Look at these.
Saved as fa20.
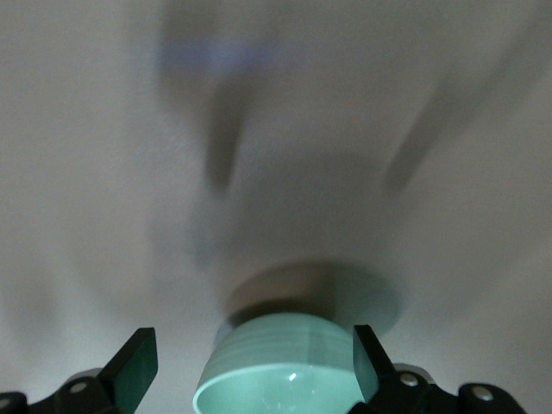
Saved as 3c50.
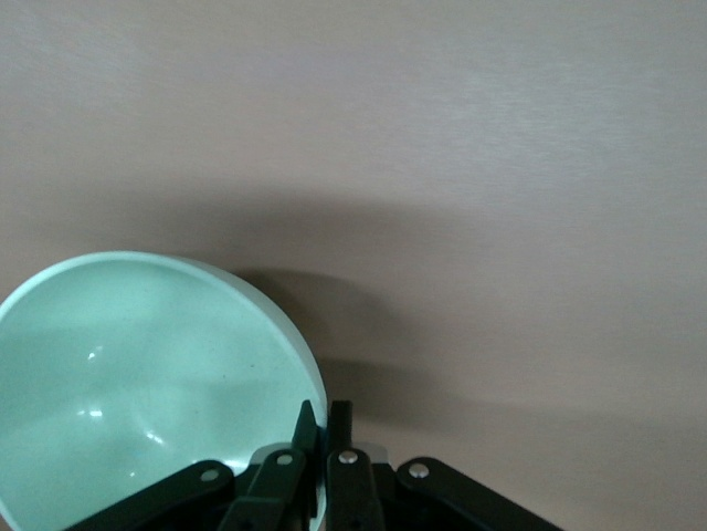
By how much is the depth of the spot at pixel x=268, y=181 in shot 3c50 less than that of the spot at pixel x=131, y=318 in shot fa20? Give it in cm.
7.8
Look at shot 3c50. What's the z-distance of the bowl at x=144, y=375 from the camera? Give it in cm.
19.4
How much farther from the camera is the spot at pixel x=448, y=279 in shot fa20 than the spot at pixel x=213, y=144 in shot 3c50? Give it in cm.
5.3
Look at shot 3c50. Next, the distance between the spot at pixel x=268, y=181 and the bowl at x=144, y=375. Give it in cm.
10.5
